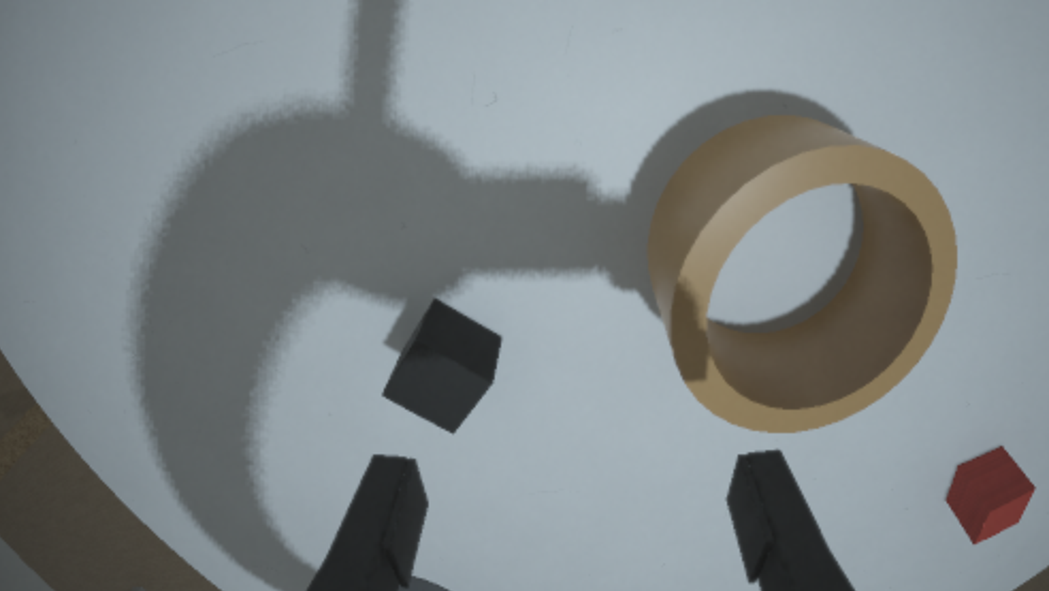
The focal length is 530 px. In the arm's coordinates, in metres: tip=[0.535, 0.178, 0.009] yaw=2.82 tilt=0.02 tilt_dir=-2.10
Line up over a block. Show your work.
Block: pixel (444, 368)
Spot straight below the gripper: (573, 298)
Gap right in the picture ≈ -0.043 m
Gap up in the picture ≈ -0.010 m
Picture right, in the arm's axes = (cos(yaw), sin(yaw)) = (cos(2.82), sin(2.82)) = (-0.949, 0.316)
Picture up, in the arm's axes = (-sin(yaw), cos(yaw)) = (-0.316, -0.949)
Move = gap right × picture right + gap up × picture up = -0.043 × (-0.949, 0.316) + (-0.010) × (-0.316, -0.949) = (0.044, -0.004) m
Goal = tip + move = (0.535, 0.178) + (0.044, -0.004) = (0.579, 0.174) m
Distance to move = √(0.044² + (-0.004)²) = 0.044 m
Lined up before moving (within 0.02 m)? 0.044 ≥ 0.02, so no
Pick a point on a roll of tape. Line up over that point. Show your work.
Roll of tape: pixel (851, 325)
Spot straight below the gripper: (573, 298)
Gap right in the picture ≈ 0.104 m
Gap up in the picture ≈ -0.004 m
Picture right, in the arm's axes = (cos(yaw), sin(yaw)) = (cos(2.82), sin(2.82)) = (-0.949, 0.316)
Picture up, in the arm's axes = (-sin(yaw), cos(yaw)) = (-0.316, -0.949)
Move = gap right × picture right + gap up × picture up = 0.104 × (-0.949, 0.316) + (-0.004) × (-0.316, -0.949) = (-0.097, 0.037) m
Goal = tip + move = (0.535, 0.178) + (-0.097, 0.037) = (0.438, 0.215) m
Distance to move = √((-0.097)² + 0.037²) = 0.104 m
Lined up before moving (within 0.02 m)? 0.104 ≥ 0.02, so no
